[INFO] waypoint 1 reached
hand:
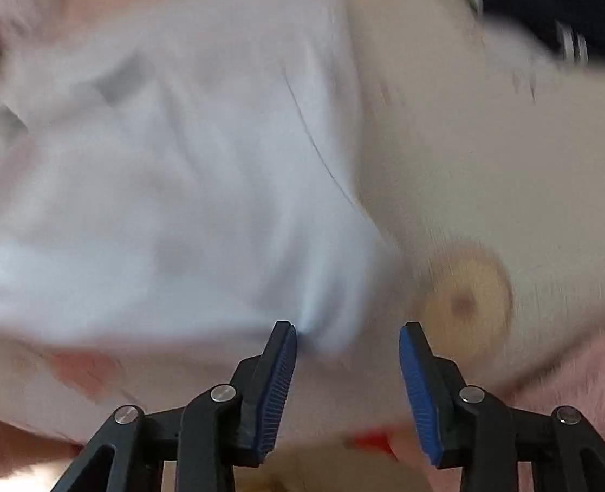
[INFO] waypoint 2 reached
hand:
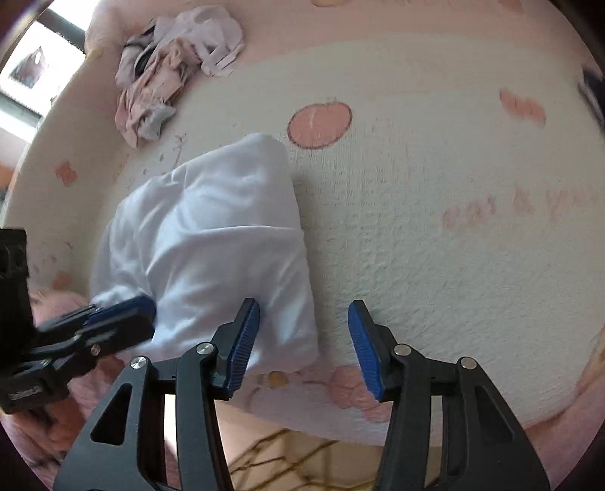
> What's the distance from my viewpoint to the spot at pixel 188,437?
1.6 inches.
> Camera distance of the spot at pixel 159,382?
2.5 inches.
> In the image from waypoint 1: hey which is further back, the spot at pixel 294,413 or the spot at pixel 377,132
The spot at pixel 377,132.
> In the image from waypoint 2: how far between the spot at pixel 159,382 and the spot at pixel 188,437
1.3 inches.
